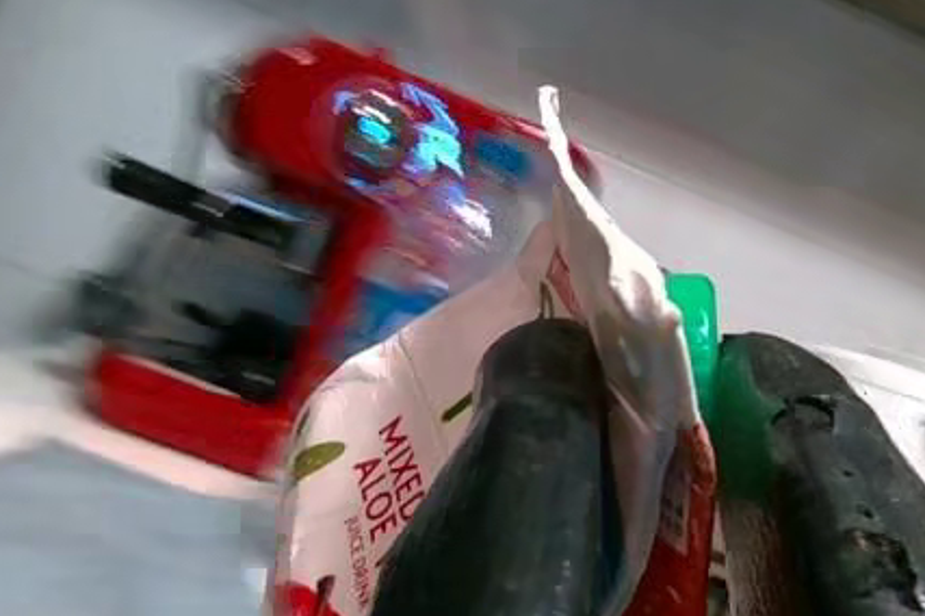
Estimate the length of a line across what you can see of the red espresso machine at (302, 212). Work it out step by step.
Actual size ≈ 27.1 cm
Edge pixels: (88, 402), (442, 88)
Size in pixels = √((442 − 88)² + (402 − 88)²) = 473 px
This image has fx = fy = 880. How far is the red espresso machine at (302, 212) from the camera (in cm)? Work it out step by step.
Depth = focal length × actual size / size in pixels = 880 × 27.1 / 473 = 50.4 cm
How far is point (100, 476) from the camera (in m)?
0.393
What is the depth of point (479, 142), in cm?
55.8
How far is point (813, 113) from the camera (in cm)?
83.8
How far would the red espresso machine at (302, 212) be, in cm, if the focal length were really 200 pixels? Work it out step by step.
Depth = focal length × actual size / size in pixels = 200 × 27.1 / 473 = 11.5 cm
